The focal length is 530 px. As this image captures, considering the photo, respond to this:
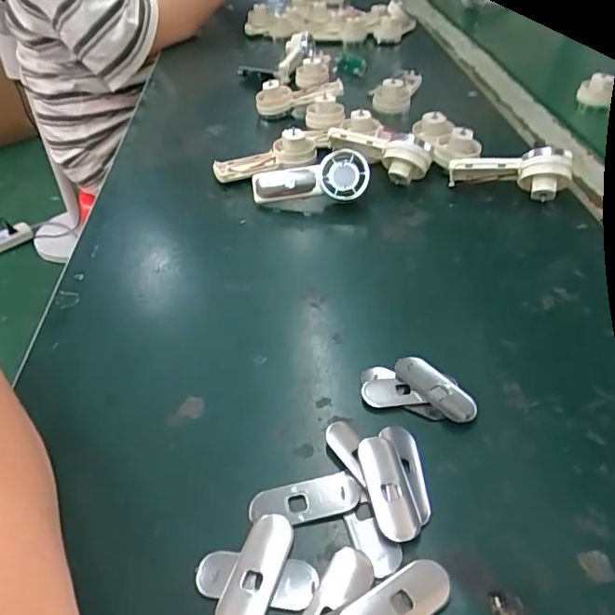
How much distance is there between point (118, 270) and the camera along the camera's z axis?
0.39m

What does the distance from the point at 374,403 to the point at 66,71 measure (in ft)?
2.63

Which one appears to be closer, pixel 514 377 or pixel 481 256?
pixel 514 377

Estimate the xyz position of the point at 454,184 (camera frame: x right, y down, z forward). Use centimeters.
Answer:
(12.5, -10.5, 45.1)

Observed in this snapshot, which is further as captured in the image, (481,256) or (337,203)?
(337,203)

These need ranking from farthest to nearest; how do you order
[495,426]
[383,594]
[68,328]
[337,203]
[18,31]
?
[18,31]
[337,203]
[68,328]
[495,426]
[383,594]

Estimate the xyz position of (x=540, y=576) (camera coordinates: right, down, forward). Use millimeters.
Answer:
(95, 109, 215)

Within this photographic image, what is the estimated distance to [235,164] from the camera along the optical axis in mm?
467

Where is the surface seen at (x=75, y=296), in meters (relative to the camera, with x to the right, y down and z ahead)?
(-0.158, -0.007, 0.360)

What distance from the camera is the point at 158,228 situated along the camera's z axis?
427 millimetres

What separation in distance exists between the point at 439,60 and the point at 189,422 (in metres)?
0.63

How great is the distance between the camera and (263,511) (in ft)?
0.79

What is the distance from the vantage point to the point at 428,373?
0.29m

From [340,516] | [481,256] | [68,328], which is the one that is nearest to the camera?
[340,516]

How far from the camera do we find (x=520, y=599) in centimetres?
20.9

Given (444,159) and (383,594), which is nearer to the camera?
(383,594)

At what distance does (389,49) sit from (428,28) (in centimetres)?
8.2

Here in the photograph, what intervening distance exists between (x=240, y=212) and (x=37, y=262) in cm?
136.6

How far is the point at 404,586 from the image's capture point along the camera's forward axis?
8.29 inches

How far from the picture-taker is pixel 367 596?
20.7 cm

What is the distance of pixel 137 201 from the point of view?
0.46 meters

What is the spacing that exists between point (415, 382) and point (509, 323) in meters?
0.08

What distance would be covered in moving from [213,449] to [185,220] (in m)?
0.22
